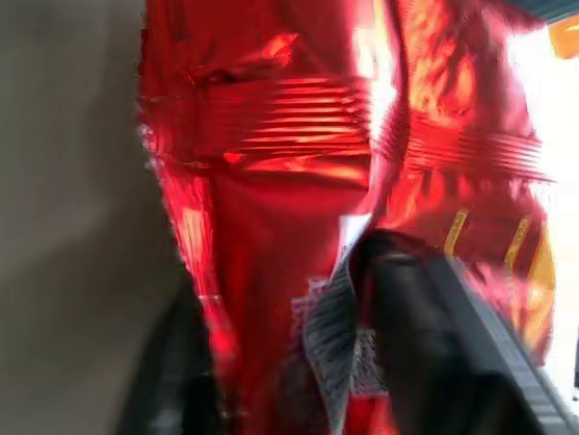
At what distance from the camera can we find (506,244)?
117 mm

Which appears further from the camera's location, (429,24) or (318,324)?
(429,24)

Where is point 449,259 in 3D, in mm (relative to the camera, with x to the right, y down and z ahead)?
(30, 8, 77)

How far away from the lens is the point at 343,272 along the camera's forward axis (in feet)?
0.244

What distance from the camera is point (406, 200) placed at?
0.102m

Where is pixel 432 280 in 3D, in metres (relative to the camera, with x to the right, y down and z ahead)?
(0.025, 0.011, 0.073)

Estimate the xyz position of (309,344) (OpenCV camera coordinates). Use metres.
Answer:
(0.003, 0.022, 0.070)

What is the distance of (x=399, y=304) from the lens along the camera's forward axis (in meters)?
0.070

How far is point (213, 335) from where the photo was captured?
69 mm

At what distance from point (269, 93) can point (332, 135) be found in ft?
0.045

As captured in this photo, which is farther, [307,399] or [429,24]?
[429,24]

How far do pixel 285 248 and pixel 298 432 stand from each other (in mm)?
33

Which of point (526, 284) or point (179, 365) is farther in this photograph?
point (526, 284)

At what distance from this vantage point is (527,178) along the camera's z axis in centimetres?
12.0

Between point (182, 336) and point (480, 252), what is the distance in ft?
0.278

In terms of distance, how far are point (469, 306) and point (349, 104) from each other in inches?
1.59

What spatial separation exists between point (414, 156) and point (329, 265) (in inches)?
1.81

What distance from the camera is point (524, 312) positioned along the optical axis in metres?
0.119

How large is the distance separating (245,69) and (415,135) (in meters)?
0.049

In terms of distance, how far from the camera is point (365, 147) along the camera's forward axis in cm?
7.7

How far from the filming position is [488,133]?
0.370ft
